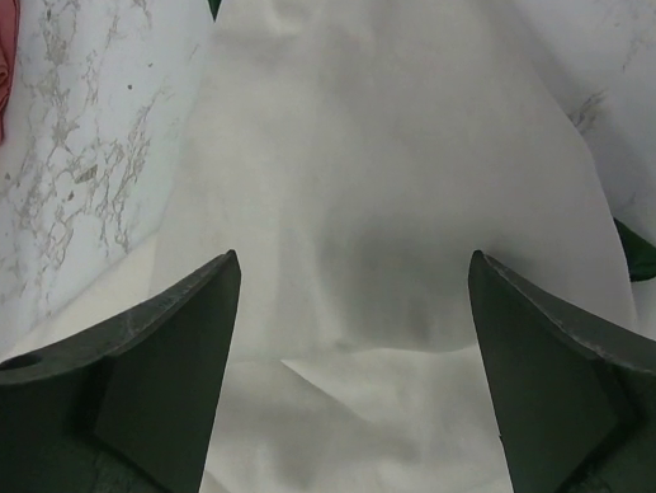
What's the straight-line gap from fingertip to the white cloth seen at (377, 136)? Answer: approx 5.1 cm
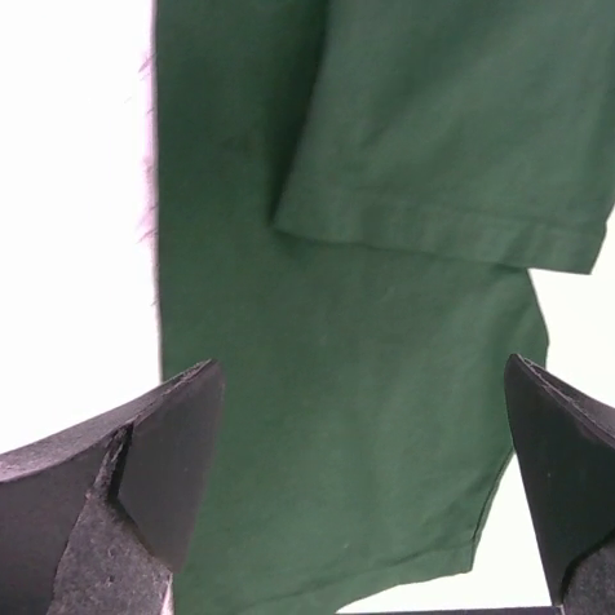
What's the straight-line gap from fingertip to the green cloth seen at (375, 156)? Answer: approx 10.5 cm
